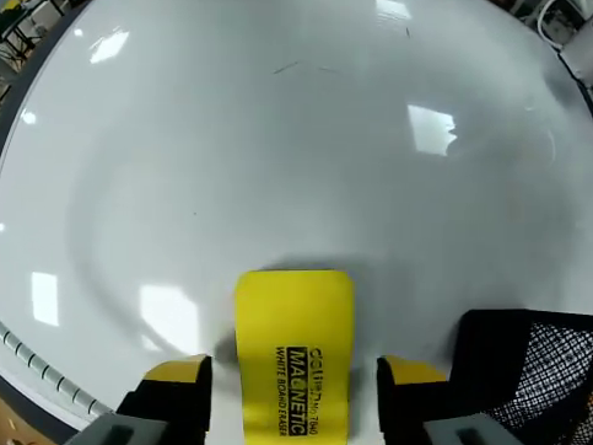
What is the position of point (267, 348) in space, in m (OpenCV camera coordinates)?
(-0.011, 0.047, 0.088)

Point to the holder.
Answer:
(533, 379)

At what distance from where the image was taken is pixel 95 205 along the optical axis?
134mm

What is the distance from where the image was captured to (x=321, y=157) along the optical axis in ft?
0.46

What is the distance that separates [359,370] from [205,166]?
0.14 m

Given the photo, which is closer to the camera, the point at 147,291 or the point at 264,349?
the point at 264,349

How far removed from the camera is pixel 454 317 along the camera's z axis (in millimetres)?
125

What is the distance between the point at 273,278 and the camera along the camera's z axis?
0.308 feet

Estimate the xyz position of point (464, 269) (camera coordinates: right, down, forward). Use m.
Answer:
(0.102, 0.026, 0.130)

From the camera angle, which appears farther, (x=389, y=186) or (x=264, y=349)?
(x=389, y=186)

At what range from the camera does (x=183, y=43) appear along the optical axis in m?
0.16

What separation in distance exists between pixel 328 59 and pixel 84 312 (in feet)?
0.79

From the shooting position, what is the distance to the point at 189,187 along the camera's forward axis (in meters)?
0.14

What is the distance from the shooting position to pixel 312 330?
8.9cm

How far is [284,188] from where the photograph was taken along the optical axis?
137 mm

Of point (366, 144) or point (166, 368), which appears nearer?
point (166, 368)

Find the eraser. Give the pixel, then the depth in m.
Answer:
[292,371], 0.086 m

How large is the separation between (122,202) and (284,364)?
0.435 ft

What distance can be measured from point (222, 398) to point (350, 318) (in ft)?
0.29
